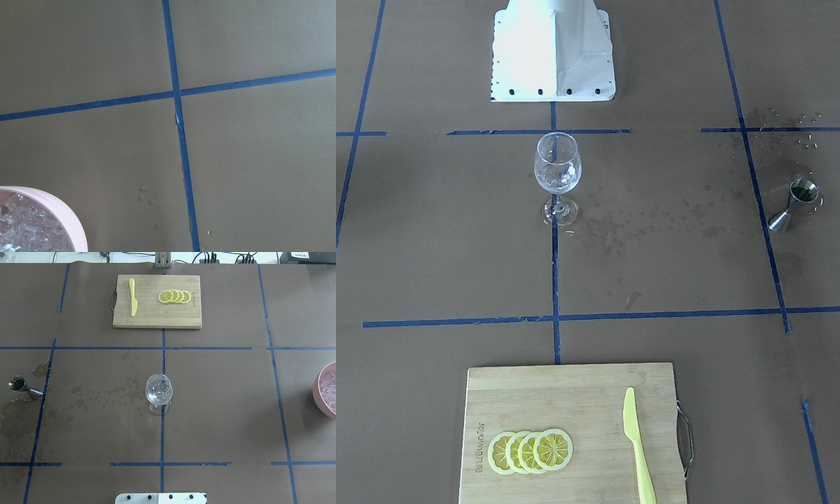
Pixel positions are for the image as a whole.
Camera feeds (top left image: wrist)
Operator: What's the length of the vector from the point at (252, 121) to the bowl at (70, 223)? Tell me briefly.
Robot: 28 cm
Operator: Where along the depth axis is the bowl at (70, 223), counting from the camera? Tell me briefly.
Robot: Estimated at 28 cm.
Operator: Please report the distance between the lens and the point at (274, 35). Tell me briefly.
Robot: Somewhere near 36 cm.
